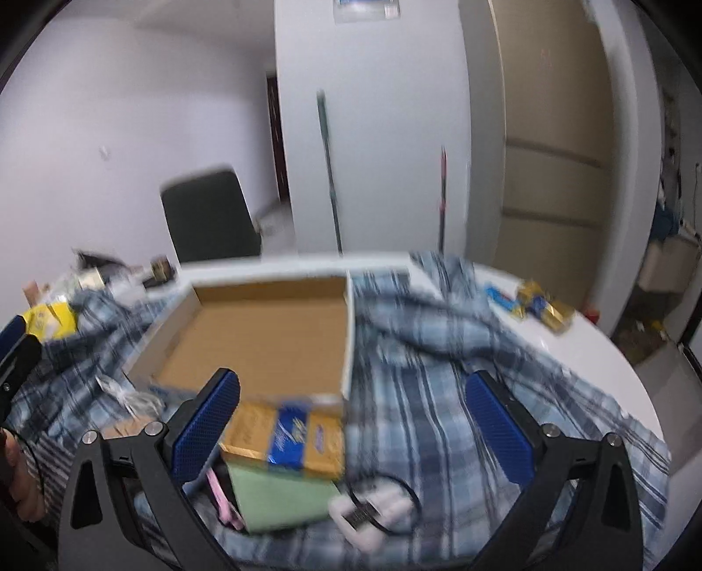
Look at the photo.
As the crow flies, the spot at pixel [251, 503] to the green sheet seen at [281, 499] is 2.1cm.
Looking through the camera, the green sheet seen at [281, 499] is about 13.5cm away.
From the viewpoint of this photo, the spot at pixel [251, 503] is 12.6cm away.
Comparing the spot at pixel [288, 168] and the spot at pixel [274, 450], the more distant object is the spot at pixel [288, 168].
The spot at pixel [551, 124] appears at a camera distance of 56.9cm.
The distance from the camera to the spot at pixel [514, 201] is 76.4cm.
